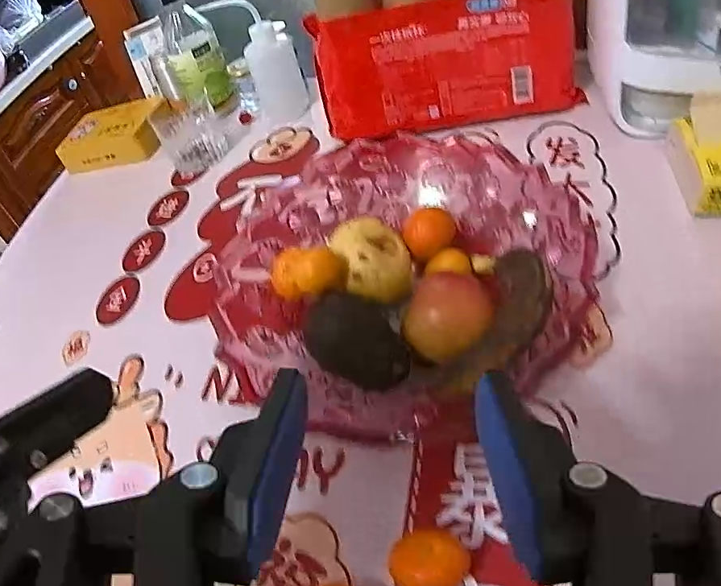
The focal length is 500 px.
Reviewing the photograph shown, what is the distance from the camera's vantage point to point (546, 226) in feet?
1.137

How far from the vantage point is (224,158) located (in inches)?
23.01

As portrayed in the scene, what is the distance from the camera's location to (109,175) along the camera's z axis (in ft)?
2.093

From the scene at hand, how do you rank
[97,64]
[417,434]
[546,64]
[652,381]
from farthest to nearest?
[97,64] → [546,64] → [652,381] → [417,434]

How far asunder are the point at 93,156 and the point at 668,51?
2.458 ft

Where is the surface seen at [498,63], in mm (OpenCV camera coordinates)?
(141, -236, 453)

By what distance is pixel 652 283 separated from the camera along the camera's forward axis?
1.141 feet

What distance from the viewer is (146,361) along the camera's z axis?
1.365ft

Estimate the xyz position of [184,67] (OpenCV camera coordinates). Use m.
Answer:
(-0.240, -0.297, 0.580)

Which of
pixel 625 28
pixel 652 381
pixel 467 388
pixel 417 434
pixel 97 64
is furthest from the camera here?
pixel 97 64

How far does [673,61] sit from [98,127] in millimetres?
758

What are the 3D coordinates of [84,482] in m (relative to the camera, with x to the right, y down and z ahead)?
(-0.236, 0.165, 0.351)

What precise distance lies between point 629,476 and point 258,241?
0.326 meters

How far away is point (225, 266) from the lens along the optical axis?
1.200 feet

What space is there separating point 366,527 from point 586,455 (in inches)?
5.91

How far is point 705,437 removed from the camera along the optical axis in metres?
0.267

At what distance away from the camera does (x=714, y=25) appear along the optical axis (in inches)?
12.73

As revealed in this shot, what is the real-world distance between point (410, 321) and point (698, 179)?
0.948 feet

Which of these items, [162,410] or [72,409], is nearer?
[72,409]

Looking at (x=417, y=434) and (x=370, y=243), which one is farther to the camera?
(x=370, y=243)

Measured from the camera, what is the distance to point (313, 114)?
0.601 m

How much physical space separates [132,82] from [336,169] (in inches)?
20.35

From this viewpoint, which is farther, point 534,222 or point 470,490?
point 534,222
